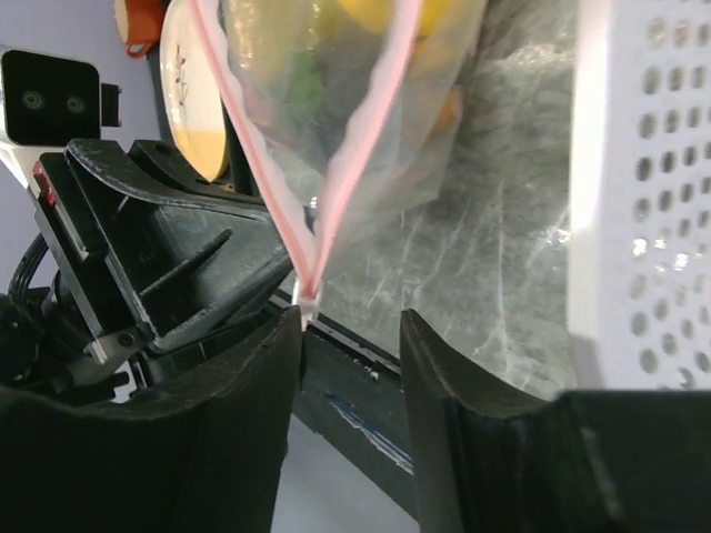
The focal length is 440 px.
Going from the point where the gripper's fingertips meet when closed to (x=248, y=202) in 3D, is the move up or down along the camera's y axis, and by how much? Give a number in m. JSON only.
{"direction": "up", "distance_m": 0.043}

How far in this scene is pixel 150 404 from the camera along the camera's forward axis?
67 millimetres

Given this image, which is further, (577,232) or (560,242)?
(560,242)

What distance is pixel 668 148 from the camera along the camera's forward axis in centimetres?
12.5

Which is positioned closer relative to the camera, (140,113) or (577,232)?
(577,232)

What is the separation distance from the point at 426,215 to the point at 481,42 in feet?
0.344

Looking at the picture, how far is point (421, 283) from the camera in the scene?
30.2cm

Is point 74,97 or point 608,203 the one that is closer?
point 608,203

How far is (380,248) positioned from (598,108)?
8.89 inches

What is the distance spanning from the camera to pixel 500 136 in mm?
230

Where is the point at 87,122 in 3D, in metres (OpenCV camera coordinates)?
(-0.142, -0.072, 0.221)

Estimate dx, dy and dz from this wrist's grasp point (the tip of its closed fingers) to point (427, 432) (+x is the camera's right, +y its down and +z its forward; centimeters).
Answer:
(1.7, 1.3, -6.8)

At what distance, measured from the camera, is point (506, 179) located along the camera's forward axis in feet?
0.763

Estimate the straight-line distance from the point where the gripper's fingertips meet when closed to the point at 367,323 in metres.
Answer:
0.218

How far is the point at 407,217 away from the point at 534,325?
0.110m

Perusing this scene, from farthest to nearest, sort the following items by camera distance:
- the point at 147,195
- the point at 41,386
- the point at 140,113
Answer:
the point at 140,113 > the point at 41,386 > the point at 147,195

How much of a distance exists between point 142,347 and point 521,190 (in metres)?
0.195

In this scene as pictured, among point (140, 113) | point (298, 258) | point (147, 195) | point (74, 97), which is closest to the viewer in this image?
point (298, 258)

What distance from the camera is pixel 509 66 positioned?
0.710 feet

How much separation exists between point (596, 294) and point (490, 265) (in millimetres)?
134

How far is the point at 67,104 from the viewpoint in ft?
0.695

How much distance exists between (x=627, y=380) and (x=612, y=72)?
0.087 metres

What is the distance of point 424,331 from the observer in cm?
11.7

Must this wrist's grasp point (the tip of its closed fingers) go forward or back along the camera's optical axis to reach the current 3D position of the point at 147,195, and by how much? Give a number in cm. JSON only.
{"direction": "forward", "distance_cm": 2.3}

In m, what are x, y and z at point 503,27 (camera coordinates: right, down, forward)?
(0.069, -0.117, 0.214)

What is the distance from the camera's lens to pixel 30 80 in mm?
198

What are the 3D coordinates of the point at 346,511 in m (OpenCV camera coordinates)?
(-0.020, 0.264, 0.463)
